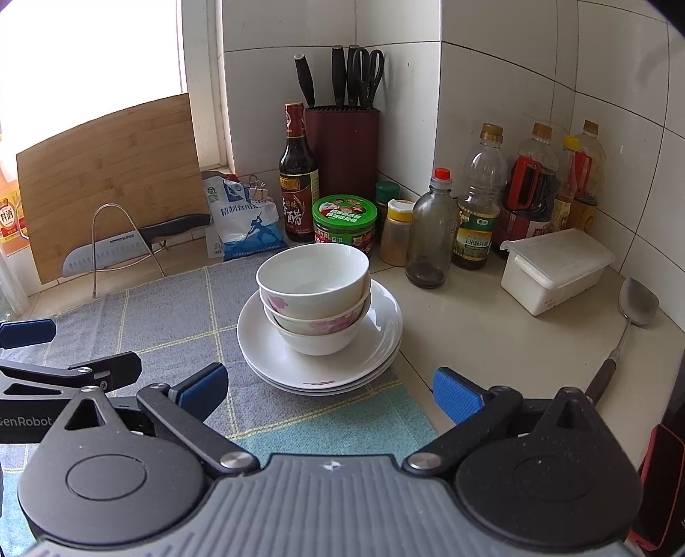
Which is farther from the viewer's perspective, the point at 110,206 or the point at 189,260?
the point at 189,260

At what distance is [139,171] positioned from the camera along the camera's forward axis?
44.2 cm

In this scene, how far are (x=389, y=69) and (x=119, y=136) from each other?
0.47m

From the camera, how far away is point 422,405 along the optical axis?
31.1cm

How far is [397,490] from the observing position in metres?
0.05

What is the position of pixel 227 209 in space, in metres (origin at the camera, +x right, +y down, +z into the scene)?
(-0.179, -0.146, 0.518)

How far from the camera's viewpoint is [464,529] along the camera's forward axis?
1.35 inches

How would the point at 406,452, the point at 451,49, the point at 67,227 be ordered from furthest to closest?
the point at 67,227 → the point at 451,49 → the point at 406,452

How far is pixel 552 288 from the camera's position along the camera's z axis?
35.1 cm

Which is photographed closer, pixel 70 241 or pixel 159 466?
pixel 159 466

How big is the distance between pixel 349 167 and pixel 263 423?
43.4 centimetres

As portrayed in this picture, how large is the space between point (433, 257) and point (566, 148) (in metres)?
0.35

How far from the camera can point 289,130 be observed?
0.46 metres

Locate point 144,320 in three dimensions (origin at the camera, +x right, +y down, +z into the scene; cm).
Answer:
(-27.6, 3.9, 41.5)

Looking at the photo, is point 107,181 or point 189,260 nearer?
point 107,181

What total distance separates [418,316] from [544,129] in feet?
1.24

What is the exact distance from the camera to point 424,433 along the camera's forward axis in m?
0.28

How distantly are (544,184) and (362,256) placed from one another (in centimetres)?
37.2

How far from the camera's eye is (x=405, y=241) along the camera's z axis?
0.48 metres

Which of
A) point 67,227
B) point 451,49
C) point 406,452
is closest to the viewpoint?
point 406,452

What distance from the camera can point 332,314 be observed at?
11.14 inches

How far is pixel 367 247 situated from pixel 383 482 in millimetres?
470

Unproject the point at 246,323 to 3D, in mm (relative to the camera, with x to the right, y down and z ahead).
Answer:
(-98, 34, 359)
